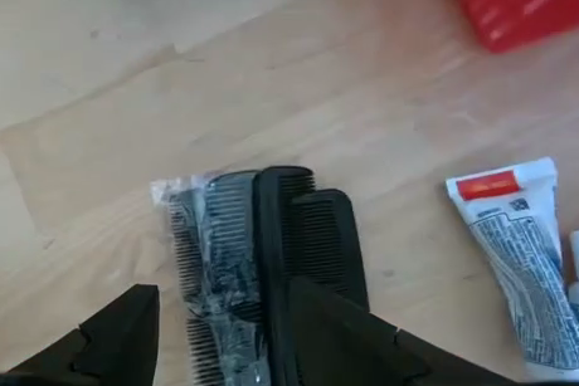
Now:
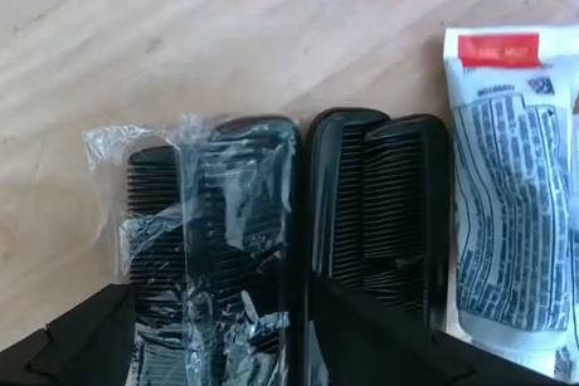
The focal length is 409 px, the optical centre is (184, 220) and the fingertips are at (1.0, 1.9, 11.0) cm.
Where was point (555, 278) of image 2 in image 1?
[569, 329]
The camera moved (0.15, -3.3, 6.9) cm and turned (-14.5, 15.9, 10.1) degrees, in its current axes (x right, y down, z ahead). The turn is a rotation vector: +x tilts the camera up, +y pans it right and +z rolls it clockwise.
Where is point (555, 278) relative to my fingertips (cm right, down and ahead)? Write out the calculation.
Match in image 1: (569, 329)
Lens distortion: small
Without the rotation = (569, 329) rotated by (14.5, -15.9, -10.1) degrees = (395, 167)
Parallax in x = 395 - 555 = -160 px
Pixels from centre = 395 - 184 = 211 px
Depth = (focal length * move right - pixels from centre * move ahead) / parallax = (409 * 0.15 - 211 * 6.9) / (-160) = (61.35 - 1455.9) / (-160) = -1394.55 / (-160) = 8.7 cm
Right of the camera ≈ 8.1 cm
Down from the camera ≈ 1.3 cm
From the fingertips = (right, down, depth) - fingertips = (8.1, 1.3, 8.7) - (1.0, 1.9, 11.0) = (7.1, -0.6, -2.3) cm
Is that point where the fingertips would close? no
